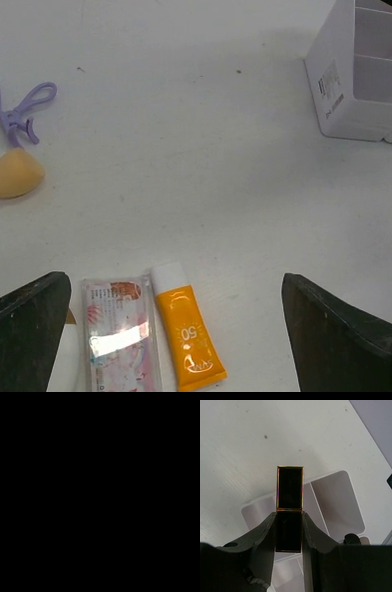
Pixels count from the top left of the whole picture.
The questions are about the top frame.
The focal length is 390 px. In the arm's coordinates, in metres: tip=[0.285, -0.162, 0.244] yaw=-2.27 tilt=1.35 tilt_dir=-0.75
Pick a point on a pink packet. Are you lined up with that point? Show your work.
Pink packet: pixel (119, 343)
Going straight down, the gripper lands at: (124, 365)
Gap right in the picture ≈ -0.006 m
Gap up in the picture ≈ 0.018 m
Picture right, in the arm's axes = (cos(yaw), sin(yaw)) = (cos(-2.27), sin(-2.27)) = (-0.644, -0.765)
Picture up, in the arm's axes = (-sin(yaw), cos(yaw)) = (0.765, -0.644)
Move = gap right × picture right + gap up × picture up = -0.006 × (-0.644, -0.765) + 0.018 × (0.765, -0.644) = (0.018, -0.007) m
New position = tip + move = (0.285, -0.162) + (0.018, -0.007) = (0.303, -0.169) m
Length of the move = √(0.018² + (-0.007)²) = 0.019 m
Lined up (within 0.02 m)? 0.019 < 0.02, so yes
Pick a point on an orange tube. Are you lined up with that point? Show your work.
Orange tube: pixel (187, 339)
Going straight down, the gripper lands at: (124, 365)
Gap right in the picture ≈ 0.055 m
Gap up in the picture ≈ 0.024 m
Picture right, in the arm's axes = (cos(yaw), sin(yaw)) = (cos(-2.27), sin(-2.27)) = (-0.644, -0.765)
Picture up, in the arm's axes = (-sin(yaw), cos(yaw)) = (0.765, -0.644)
Move = gap right × picture right + gap up × picture up = 0.055 × (-0.644, -0.765) + 0.024 × (0.765, -0.644) = (-0.017, -0.058) m
New position = tip + move = (0.285, -0.162) + (-0.017, -0.058) = (0.268, -0.220) m
Length of the move = √((-0.017)² + (-0.058)²) = 0.060 m
Lined up (within 0.02 m)? 0.060 ≥ 0.02, so no
